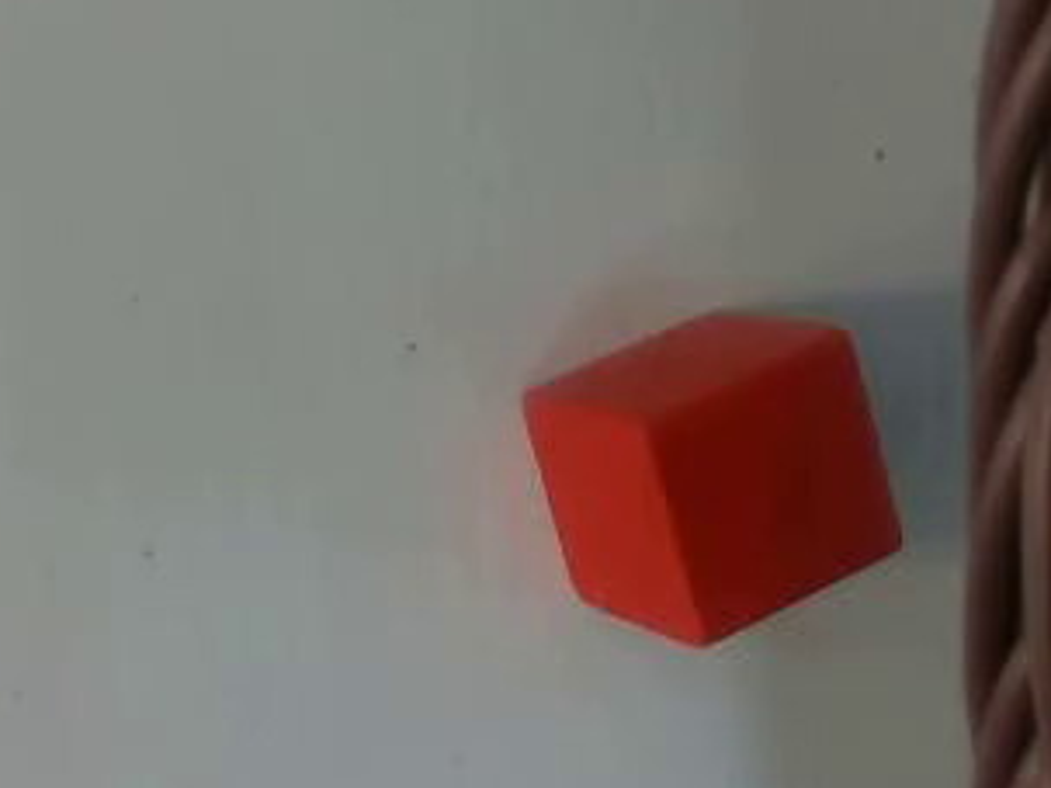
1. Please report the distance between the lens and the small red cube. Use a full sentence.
In this image, the depth of the small red cube is roughly 23.6cm.
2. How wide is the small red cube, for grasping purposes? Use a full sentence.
The width across the small red cube works out to 3.9cm.
